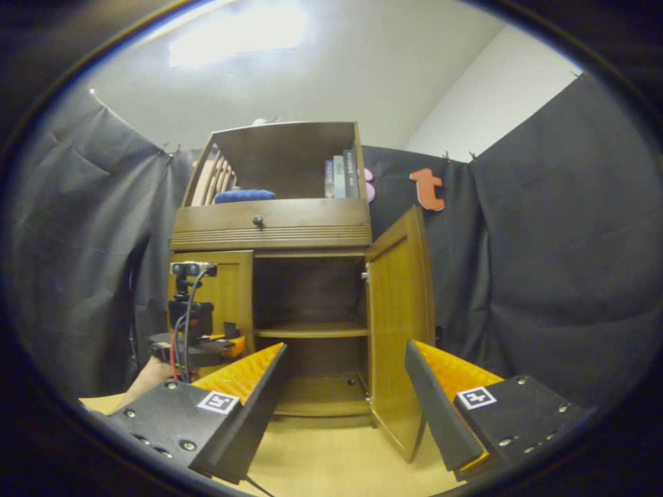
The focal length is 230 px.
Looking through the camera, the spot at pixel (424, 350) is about 5 inches away.
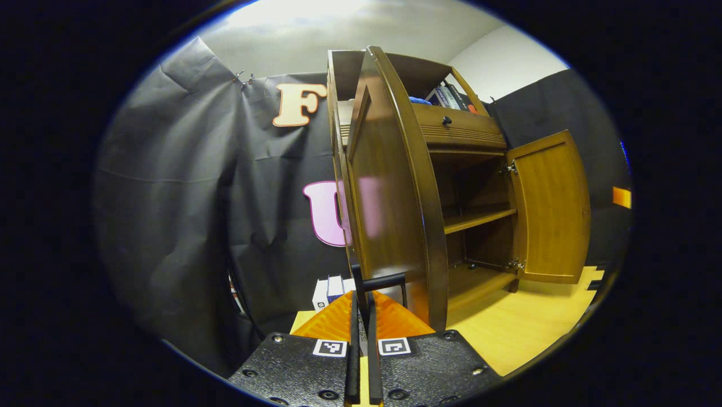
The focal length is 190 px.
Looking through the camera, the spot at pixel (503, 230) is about 20 inches away.
